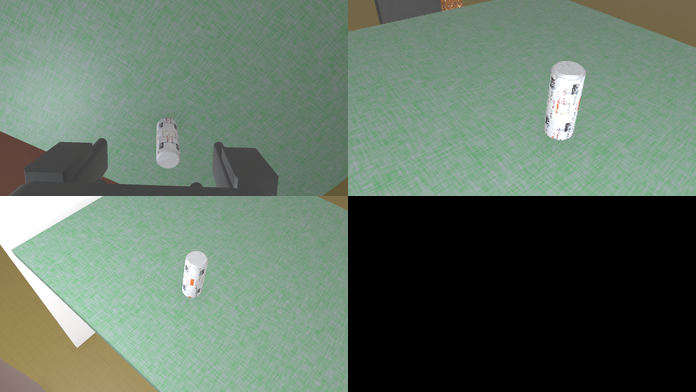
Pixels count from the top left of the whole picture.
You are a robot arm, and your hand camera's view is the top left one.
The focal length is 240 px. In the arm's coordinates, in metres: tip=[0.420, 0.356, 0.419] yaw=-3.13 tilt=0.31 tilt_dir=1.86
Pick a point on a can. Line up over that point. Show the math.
Can: at (167, 143)
Going straight down, the gripper lands at: (159, 24)
Error right in the picture ≈ 0.015 m
Error up in the picture ≈ -0.229 m
Picture right, in the arm's axes = (cos(yaw), sin(yaw)) = (cos(-3.13), sin(-3.13)) = (-1.000, -0.012)
Picture up, in the arm's axes = (-sin(yaw), cos(yaw)) = (0.012, -1.000)
Move = error right · picture right + error up · picture up = 0.015 · (-1.000, -0.012) + (-0.229) · (0.012, -1.000) = (-0.018, 0.229) m
New position = tip + move = (0.420, 0.356) + (-0.018, 0.229) = (0.402, 0.585) m
Distance to move = √((-0.018)² + 0.229²) = 0.230 m
Lined up already (within 0.02 m)? 0.230 ≥ 0.02, so no
